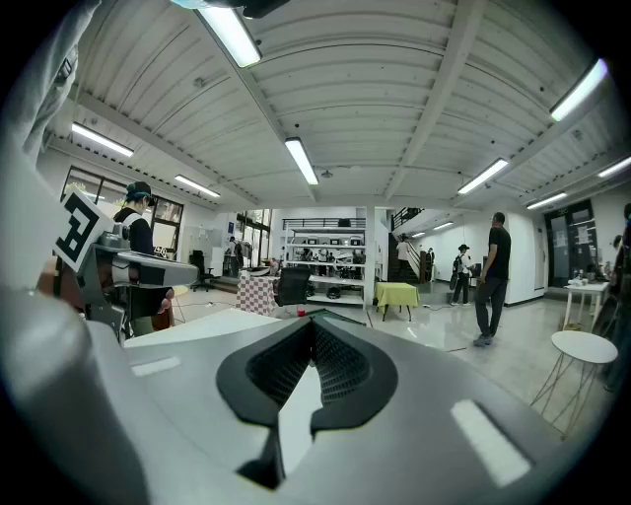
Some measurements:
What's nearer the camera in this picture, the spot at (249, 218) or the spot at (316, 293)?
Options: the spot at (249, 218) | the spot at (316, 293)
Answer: the spot at (316, 293)
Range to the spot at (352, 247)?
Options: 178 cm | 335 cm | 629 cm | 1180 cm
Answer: 335 cm
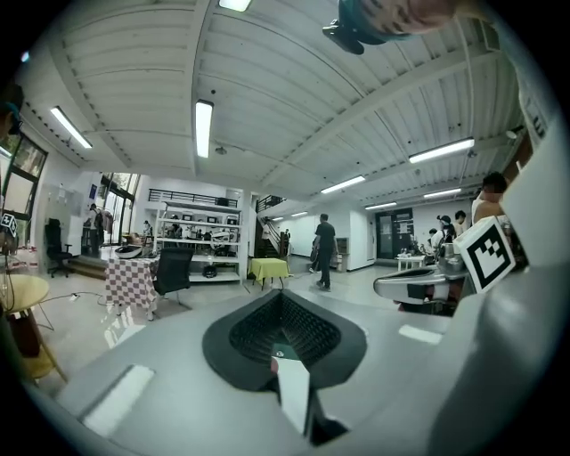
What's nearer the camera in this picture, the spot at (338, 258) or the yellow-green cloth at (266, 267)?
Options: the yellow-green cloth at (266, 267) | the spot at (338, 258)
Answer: the yellow-green cloth at (266, 267)
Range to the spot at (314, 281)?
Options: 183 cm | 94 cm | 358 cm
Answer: 358 cm
